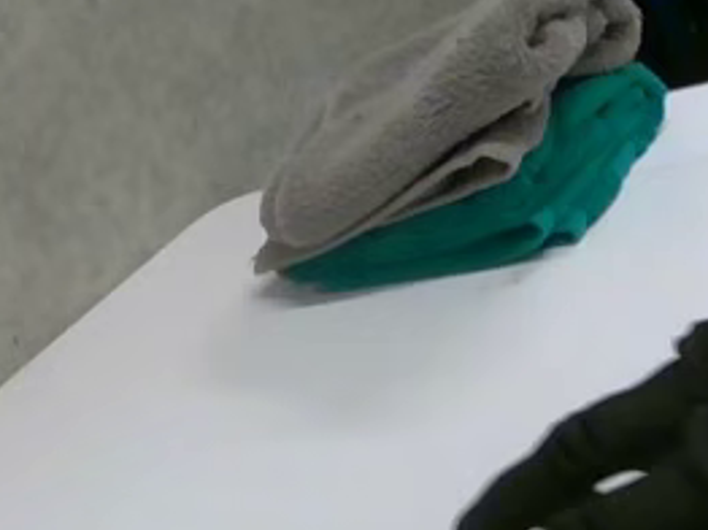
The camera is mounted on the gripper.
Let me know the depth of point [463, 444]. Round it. Depth: 44 cm.
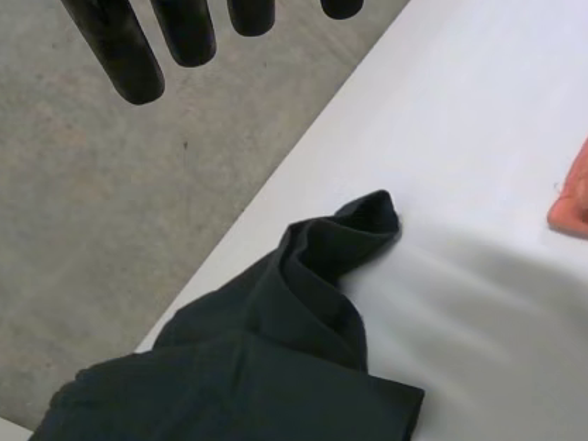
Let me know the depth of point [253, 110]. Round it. Depth: 66 cm.
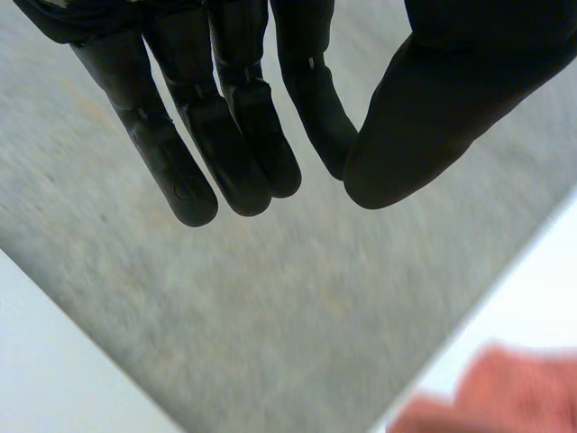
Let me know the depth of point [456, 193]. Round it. Depth: 51 cm.
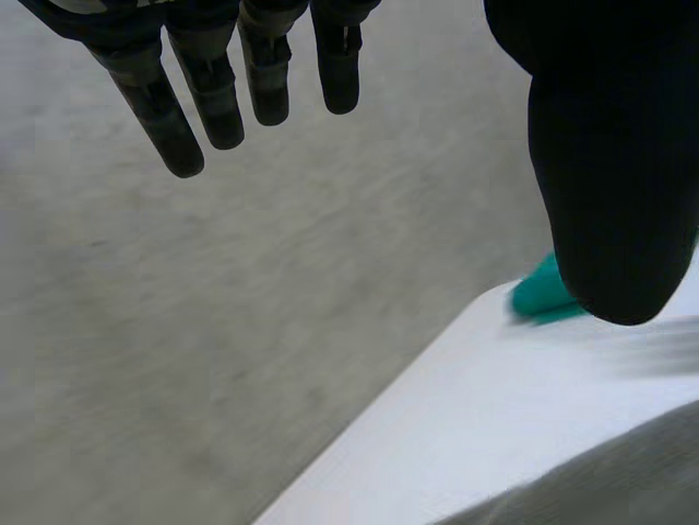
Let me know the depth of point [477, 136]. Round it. Depth: 108 cm.
